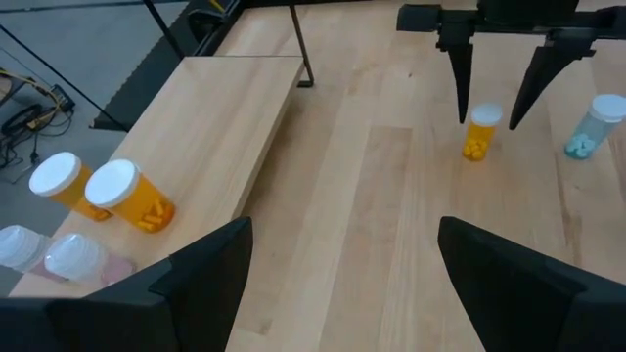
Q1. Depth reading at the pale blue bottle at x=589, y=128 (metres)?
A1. 0.278 meters

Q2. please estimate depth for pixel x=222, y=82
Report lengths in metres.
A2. 0.417 meters

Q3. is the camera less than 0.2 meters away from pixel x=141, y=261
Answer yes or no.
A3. no

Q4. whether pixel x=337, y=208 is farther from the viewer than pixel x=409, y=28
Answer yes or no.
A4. yes

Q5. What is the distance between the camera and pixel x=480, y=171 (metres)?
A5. 0.319 meters

